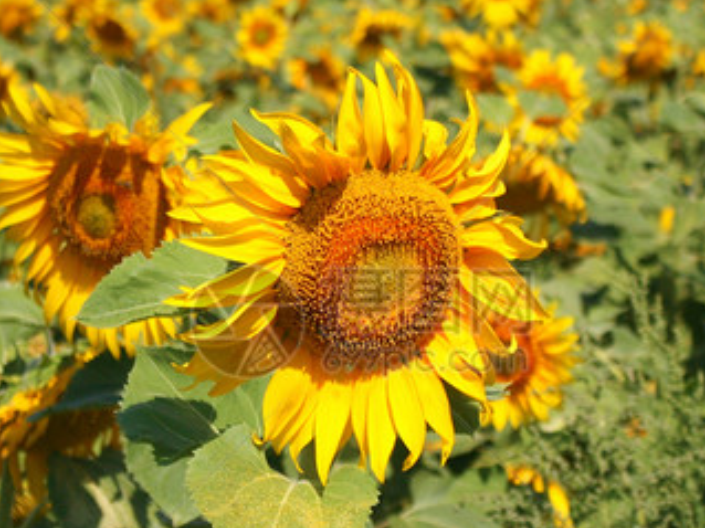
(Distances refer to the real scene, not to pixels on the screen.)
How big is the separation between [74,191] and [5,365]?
1.16ft

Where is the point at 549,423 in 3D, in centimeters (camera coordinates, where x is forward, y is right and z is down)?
(315, 48, 39)

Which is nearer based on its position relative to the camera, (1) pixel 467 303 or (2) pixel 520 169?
(1) pixel 467 303

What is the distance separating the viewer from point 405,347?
1.58 m

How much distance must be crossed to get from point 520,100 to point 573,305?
1.11m

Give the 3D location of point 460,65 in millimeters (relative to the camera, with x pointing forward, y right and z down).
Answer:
(5856, 485, -886)

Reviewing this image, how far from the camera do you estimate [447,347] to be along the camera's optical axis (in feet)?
5.23

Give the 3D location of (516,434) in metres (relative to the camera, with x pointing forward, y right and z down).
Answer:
(3.31, 0.42, 0.44)

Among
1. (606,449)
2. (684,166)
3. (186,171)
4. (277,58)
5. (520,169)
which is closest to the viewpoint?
(186,171)

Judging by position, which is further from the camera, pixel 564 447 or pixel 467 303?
pixel 564 447

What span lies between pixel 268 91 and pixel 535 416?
479cm

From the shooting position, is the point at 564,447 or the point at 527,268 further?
the point at 564,447

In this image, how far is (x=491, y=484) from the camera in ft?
9.88

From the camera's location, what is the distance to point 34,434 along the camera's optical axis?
7.70ft

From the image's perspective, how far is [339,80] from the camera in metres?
7.02

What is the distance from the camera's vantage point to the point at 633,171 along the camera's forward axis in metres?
5.00

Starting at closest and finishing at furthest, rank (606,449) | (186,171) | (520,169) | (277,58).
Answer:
1. (186,171)
2. (606,449)
3. (520,169)
4. (277,58)

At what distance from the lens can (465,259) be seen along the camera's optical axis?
1609 millimetres

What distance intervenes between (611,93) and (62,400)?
16.7 ft

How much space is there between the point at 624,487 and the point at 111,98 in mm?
1459

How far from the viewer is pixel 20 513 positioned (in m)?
2.64

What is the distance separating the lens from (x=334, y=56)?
722 cm

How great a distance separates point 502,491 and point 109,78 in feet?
4.41
